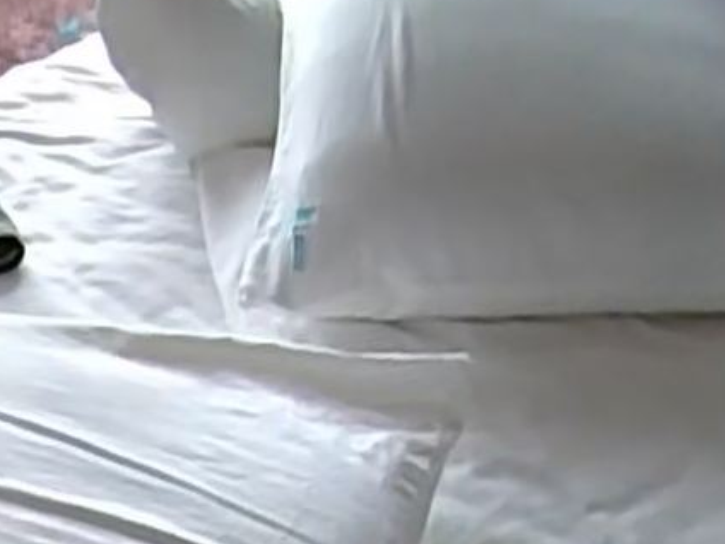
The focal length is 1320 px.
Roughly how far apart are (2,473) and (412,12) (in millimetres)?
524

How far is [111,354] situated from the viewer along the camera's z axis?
689mm

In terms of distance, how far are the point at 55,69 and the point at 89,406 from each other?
2.123ft

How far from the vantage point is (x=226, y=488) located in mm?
618

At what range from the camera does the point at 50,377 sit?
2.124ft

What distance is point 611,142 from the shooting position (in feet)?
3.001

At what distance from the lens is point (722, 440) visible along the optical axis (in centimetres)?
83.8

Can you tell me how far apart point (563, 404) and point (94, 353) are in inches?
12.76

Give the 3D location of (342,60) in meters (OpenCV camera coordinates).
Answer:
(-0.014, -0.153, 0.949)

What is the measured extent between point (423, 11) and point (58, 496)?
529 mm

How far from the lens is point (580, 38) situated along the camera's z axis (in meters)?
0.951

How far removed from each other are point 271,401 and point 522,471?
182 mm

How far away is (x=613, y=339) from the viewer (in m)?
0.909

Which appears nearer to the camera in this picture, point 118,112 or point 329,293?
point 329,293

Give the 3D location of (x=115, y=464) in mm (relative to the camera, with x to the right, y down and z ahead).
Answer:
(-112, 87, 602)

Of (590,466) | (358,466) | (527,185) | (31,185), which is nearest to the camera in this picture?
(358,466)

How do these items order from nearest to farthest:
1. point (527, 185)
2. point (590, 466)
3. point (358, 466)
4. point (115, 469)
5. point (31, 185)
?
point (115, 469), point (358, 466), point (590, 466), point (527, 185), point (31, 185)

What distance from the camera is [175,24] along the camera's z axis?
3.580ft

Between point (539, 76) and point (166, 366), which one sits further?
point (539, 76)

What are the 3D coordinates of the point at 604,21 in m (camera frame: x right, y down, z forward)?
(0.178, -0.184, 0.966)

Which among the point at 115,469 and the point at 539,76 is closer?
the point at 115,469

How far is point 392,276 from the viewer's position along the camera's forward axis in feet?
2.889

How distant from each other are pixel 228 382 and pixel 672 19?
0.483 metres
